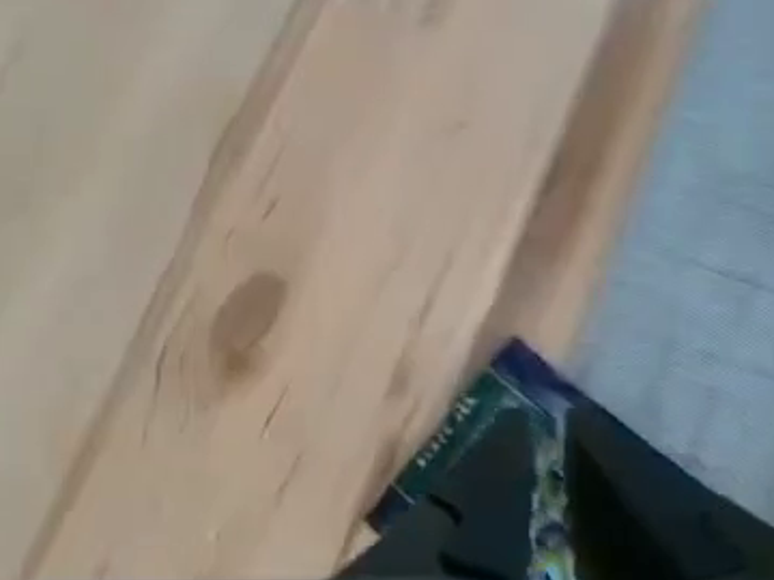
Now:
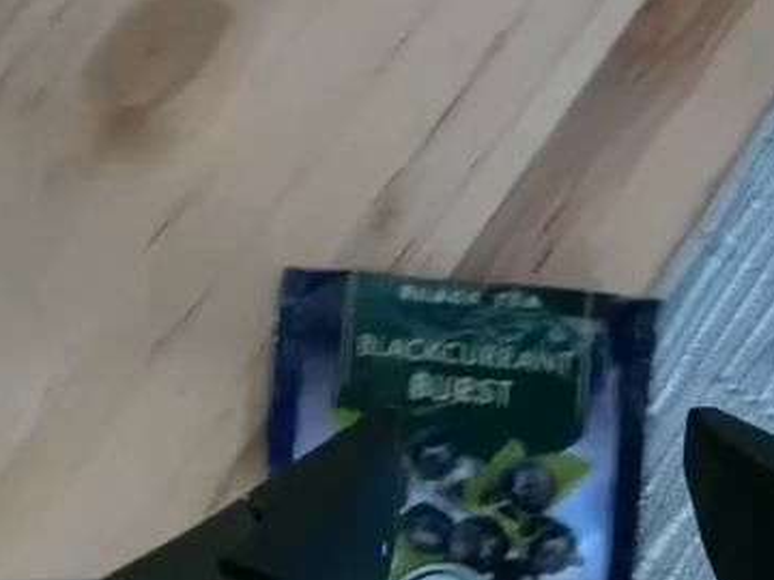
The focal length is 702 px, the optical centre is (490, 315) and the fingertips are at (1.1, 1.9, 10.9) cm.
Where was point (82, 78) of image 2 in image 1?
[208, 343]
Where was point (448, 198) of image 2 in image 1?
[438, 359]
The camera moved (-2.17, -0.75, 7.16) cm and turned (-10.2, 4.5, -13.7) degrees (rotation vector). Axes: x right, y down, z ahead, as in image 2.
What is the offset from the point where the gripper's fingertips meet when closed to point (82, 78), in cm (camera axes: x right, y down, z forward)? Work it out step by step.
In image 1: (208, 343)
Lens distortion: small
With the camera's turn undone = (208, 343) rotated by (10.2, -4.5, 13.7) degrees = (153, 139)
Disparity in x = 153 - 82 = 71 px
Pixels from centre = 153 - 490 = -337 px
Depth = (focal length * move right - pixels from centre * move ahead) / disparity = (702 * (-2.17) - (-337) * 7.16) / 71 = (-1523.34 - (-2412.92)) / 71 = 889.58 / 71 = 12.5 cm
Right of the camera: about -7.4 cm
Down from the camera: about -4.3 cm
Offset = (right, down, depth) - fingertips = (-7.4, -4.3, 12.5) - (1.1, 1.9, 10.9) = (-8.5, -6.2, 1.6) cm
Between the fingers? no
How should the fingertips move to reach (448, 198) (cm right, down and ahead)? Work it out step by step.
In image 1: (438, 359)
Lens distortion: small
With the camera's turn undone = (438, 359) rotated by (10.2, -4.5, 13.7) degrees = (388, 214)
Disparity in x = 388 - 448 = -60 px
Pixels from centre = 388 - 490 = -102 px
Depth = (focal length * move right - pixels from centre * move ahead) / disparity = (702 * (-2.17) - (-102) * 7.16) / (-60) = (-1523.34 - (-730.32)) / (-60) = -793.02 / (-60) = 13.2 cm
Right of the camera = (x - centre x) * depth / focal length = (448 - 490) * 13.2 / 702 = -0.8 cm
Down from the camera = (y - centre y) * depth / focal length = (198 - 315) * 13.2 / 702 = -2.2 cm
Offset = (right, down, depth) - fingertips = (-0.8, -2.2, 13.2) - (1.1, 1.9, 10.9) = (-1.9, -4.1, 2.3) cm
Between the fingers? no
